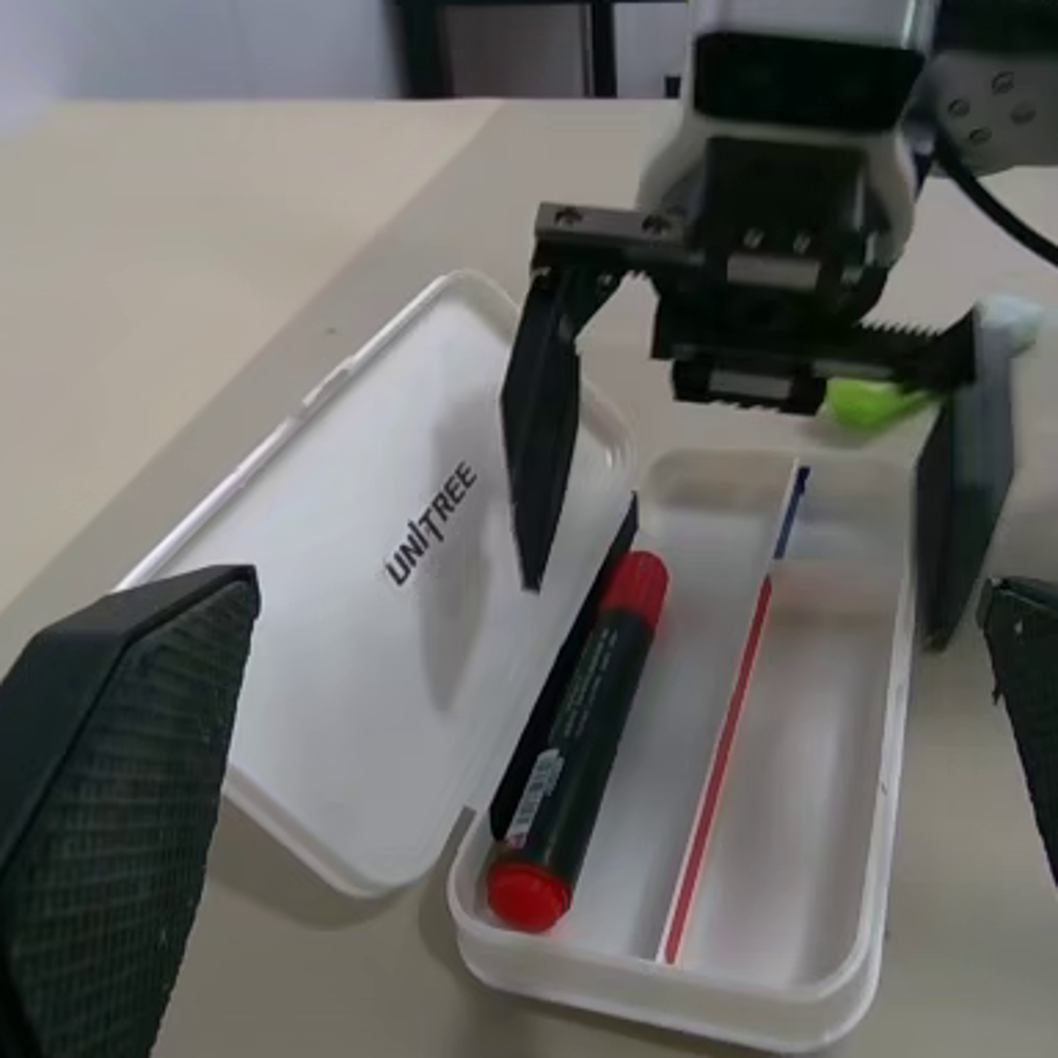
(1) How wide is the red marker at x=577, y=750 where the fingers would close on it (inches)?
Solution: 0.6 inches
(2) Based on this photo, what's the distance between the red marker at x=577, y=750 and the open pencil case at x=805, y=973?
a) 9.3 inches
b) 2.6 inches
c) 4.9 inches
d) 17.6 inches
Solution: b)
